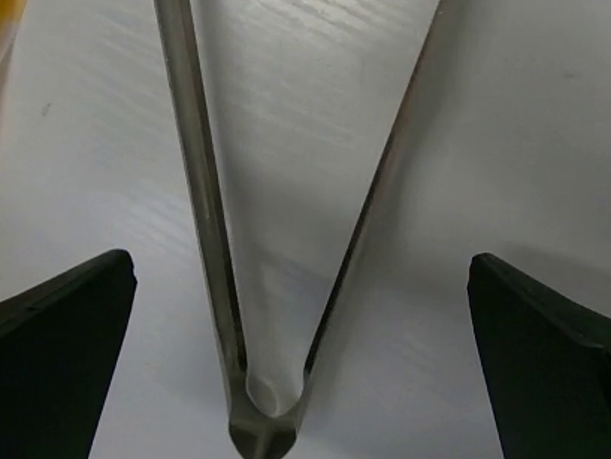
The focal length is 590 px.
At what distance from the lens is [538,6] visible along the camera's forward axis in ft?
0.500

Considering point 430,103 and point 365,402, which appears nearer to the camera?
point 430,103

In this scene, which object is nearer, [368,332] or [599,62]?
[599,62]

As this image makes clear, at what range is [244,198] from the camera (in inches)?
7.16

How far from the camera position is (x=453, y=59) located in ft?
0.525

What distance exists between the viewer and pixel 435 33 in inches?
6.22

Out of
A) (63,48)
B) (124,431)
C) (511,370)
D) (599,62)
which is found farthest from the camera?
(124,431)

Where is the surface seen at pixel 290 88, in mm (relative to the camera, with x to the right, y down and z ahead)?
(-4, -41, 170)

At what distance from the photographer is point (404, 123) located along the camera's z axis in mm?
166

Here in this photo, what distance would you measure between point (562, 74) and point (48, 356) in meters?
0.142

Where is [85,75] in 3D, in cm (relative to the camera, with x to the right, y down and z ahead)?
(-6.8, -4.8, 18.0)

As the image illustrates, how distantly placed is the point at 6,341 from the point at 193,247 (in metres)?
0.097

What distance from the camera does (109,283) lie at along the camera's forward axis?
0.136 meters

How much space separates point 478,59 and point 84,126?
0.398ft

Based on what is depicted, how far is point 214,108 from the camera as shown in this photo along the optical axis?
0.578ft

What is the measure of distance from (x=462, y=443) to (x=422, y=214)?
7.8 centimetres

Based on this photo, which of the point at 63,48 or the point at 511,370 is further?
the point at 63,48

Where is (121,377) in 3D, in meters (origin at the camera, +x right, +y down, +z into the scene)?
(-0.064, 0.051, 0.208)

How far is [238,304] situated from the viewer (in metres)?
0.192

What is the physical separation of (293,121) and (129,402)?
0.378ft

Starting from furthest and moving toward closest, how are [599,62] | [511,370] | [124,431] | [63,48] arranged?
[124,431] → [63,48] → [599,62] → [511,370]

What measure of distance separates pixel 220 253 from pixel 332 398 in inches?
2.37

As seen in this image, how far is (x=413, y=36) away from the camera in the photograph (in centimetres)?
16.0
